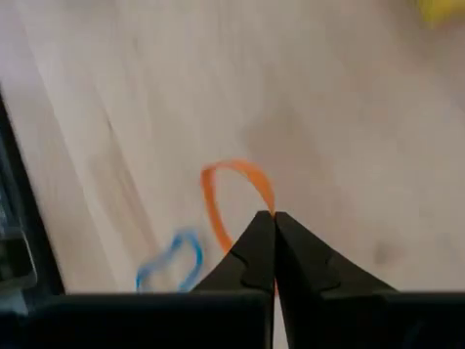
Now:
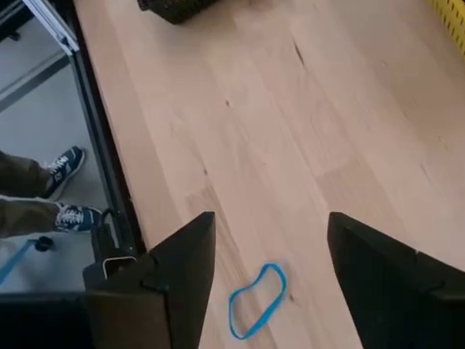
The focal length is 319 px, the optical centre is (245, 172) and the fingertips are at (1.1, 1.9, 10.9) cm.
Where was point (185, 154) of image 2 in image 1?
[85, 104]
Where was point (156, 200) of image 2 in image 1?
[52, 162]
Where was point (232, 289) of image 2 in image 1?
[140, 261]
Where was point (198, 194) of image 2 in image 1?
[102, 154]
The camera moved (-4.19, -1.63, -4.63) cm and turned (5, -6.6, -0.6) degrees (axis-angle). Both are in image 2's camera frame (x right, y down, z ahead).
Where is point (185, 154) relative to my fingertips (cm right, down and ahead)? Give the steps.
In image 1: (85, 104)
Lens distortion: small
Without the rotation = (85, 104) rotated by (-5, 6.6, 0.6) degrees = (131, 134)
Shift in x = 131 - 185 = -54 px
Pixels from centre = 131 - 245 = -114 px
Depth = (focal length * move right - pixels from centre * move ahead) / shift = (319 * (-4.19) - (-114) * (-4.63)) / (-54) = (-1336.61 - 527.82) / (-54) = -1864.43 / (-54) = 34.5 cm
Right of the camera = (x - centre x) * depth / focal length = (185 - 245) * 34.5 / 319 = -6.5 cm
Down from the camera = (y - centre y) * depth / focal length = (154 - 172) * 34.5 / 319 = -1.9 cm
Offset = (right, down, depth) - fingertips = (-6.5, -1.9, 34.5) - (1.1, 1.9, 10.9) = (-7.6, -3.8, 23.6) cm
Between the fingers? no
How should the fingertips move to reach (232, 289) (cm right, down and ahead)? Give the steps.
In image 1: (140, 261)
Lens distortion: small
Without the rotation = (140, 261) rotated by (-5, 6.6, 0.6) degrees = (176, 288)
Shift in x = 176 - 232 = -56 px
Pixels from centre = 176 - 245 = -69 px
Depth = (focal length * move right - pixels from centre * move ahead) / shift = (319 * (-4.19) - (-69) * (-4.63)) / (-56) = (-1336.61 - 319.47) / (-56) = -1656.08 / (-56) = 29.6 cm
Right of the camera = (x - centre x) * depth / focal length = (232 - 245) * 29.6 / 319 = -1.2 cm
Down from the camera = (y - centre y) * depth / focal length = (289 - 172) * 29.6 / 319 = 10.9 cm
Offset = (right, down, depth) - fingertips = (-1.2, 10.9, 29.6) - (1.1, 1.9, 10.9) = (-2.3, 9.0, 18.7) cm
Between the fingers? no
